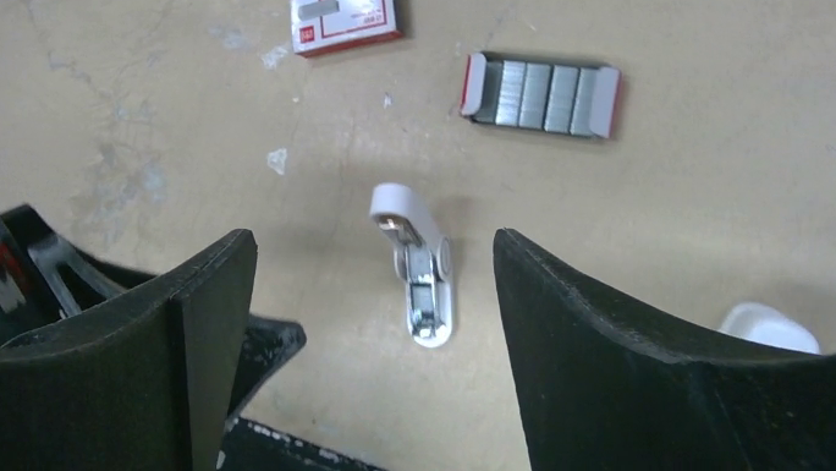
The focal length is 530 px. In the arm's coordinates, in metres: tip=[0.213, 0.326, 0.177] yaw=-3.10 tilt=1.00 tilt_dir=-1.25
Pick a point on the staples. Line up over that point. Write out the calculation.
Staples: at (542, 94)
Going straight down, the gripper lands at: (491, 224)
Error right in the picture ≈ 0.030 m
Error up in the picture ≈ 0.070 m
Picture right, in the arm's axes = (cos(yaw), sin(yaw)) = (cos(-3.10), sin(-3.10)) = (-0.999, -0.042)
Picture up, in the arm's axes = (-sin(yaw), cos(yaw)) = (0.042, -0.999)
Move = error right · picture right + error up · picture up = 0.030 · (-0.999, -0.042) + 0.070 · (0.042, -0.999) = (-0.027, -0.071) m
Target = tip + move = (0.213, 0.326) + (-0.027, -0.071) = (0.186, 0.255) m
Length of the move = √((-0.027)² + (-0.071)²) = 0.076 m
Lined up already (within 0.02 m)? 0.076 ≥ 0.02, so no
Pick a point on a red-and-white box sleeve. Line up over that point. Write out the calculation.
Red-and-white box sleeve: at (346, 12)
Going straight down, the gripper lands at: (491, 224)
Error right in the picture ≈ -0.081 m
Error up in the picture ≈ 0.126 m
Picture right, in the arm's axes = (cos(yaw), sin(yaw)) = (cos(-3.10), sin(-3.10)) = (-0.999, -0.042)
Picture up, in the arm's axes = (-sin(yaw), cos(yaw)) = (0.042, -0.999)
Move = error right · picture right + error up · picture up = -0.081 · (-0.999, -0.042) + 0.126 · (0.042, -0.999) = (0.086, -0.122) m
Target = tip + move = (0.213, 0.326) + (0.086, -0.122) = (0.299, 0.204) m
Length of the move = √(0.086² + (-0.122)²) = 0.149 m
Lined up already (within 0.02 m)? 0.149 ≥ 0.02, so no
